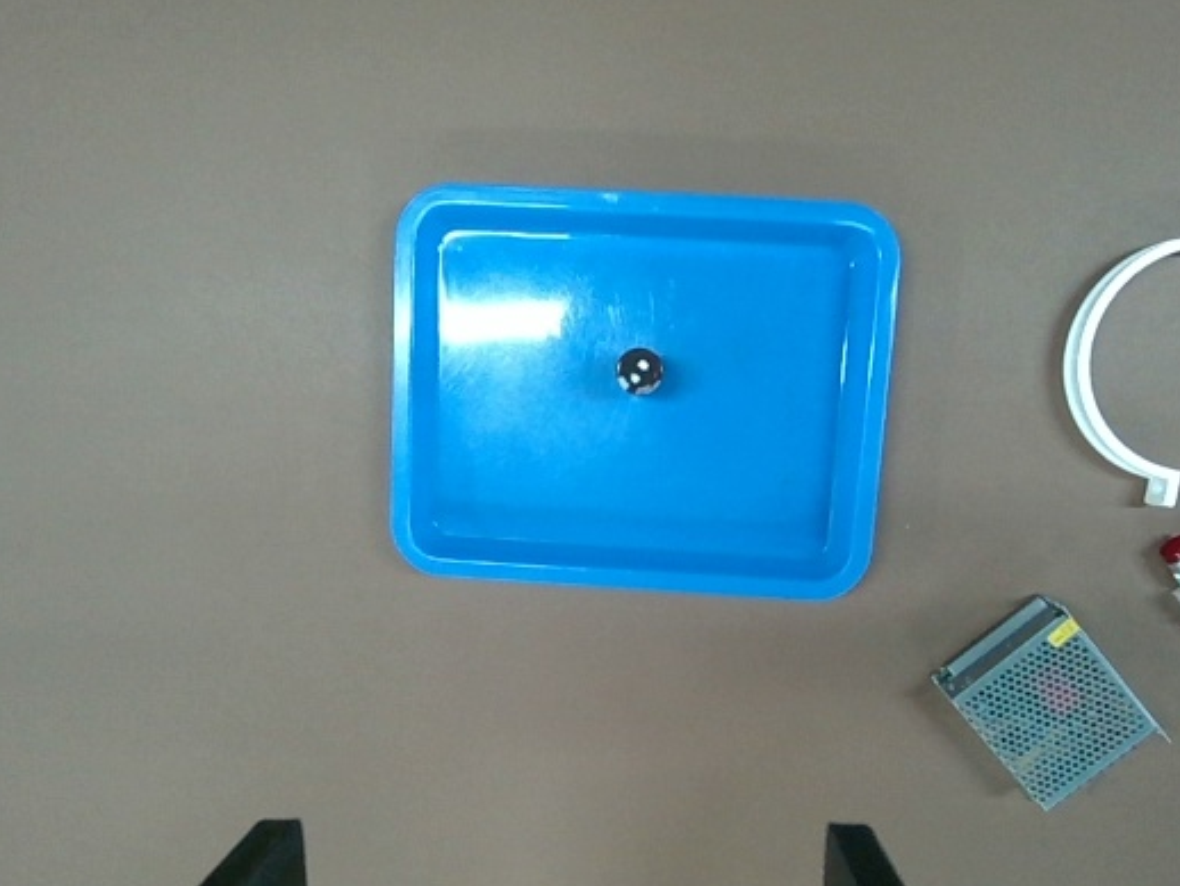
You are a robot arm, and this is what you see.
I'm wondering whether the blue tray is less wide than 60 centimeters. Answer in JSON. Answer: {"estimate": true}
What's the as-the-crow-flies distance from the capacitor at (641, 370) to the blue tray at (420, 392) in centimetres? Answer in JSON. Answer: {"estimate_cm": 15.9}
